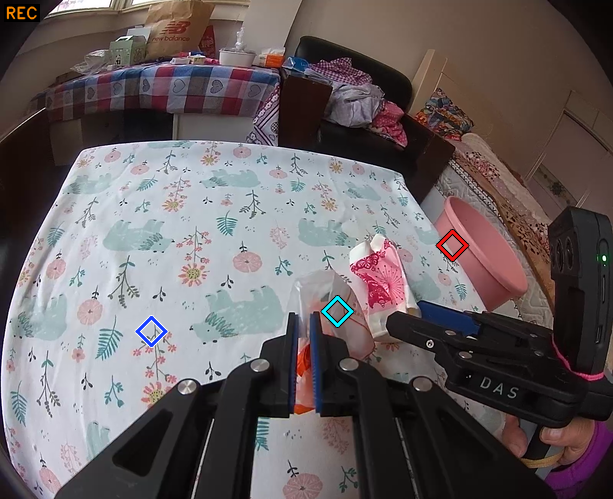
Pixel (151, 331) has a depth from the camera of 124 millimeters.
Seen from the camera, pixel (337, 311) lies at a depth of 120 millimeters.
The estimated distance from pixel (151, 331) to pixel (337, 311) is 118 millimeters.
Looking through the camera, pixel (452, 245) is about 300 millimeters away.
